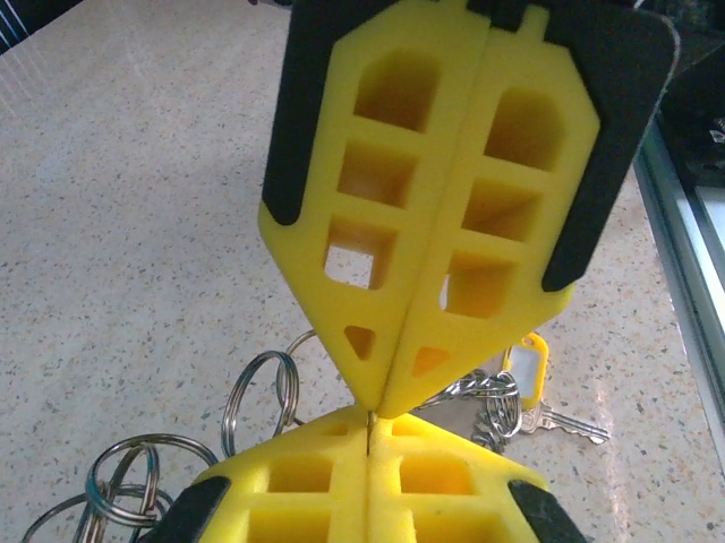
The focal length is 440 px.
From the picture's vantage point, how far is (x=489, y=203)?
0.069m

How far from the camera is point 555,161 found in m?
0.063

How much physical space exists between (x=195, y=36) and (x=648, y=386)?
1.942 ft

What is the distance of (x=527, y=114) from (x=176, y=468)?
0.230m

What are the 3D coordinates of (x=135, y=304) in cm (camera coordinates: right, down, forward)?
(-14.8, 2.2, 28.6)

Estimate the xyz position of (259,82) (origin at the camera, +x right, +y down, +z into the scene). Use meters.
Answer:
(-0.108, -0.199, 0.462)

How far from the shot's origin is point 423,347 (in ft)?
0.231

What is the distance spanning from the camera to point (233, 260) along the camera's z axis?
1.001 ft

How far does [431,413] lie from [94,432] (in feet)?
0.588

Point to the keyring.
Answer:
[255,396]

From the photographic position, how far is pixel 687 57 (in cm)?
8.7

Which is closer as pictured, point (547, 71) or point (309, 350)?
point (547, 71)

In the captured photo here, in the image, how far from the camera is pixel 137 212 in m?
0.343

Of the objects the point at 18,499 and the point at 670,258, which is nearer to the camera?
the point at 18,499

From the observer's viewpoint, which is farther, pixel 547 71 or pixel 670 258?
pixel 670 258

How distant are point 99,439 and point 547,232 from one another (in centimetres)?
25.3

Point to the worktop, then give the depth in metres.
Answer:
(113,226), 0.333 metres

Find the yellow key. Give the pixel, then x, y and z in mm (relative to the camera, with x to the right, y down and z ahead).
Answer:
(525,368), at (89, 53, 241)

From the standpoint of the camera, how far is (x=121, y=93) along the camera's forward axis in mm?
465

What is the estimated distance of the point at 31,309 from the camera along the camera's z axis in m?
0.288
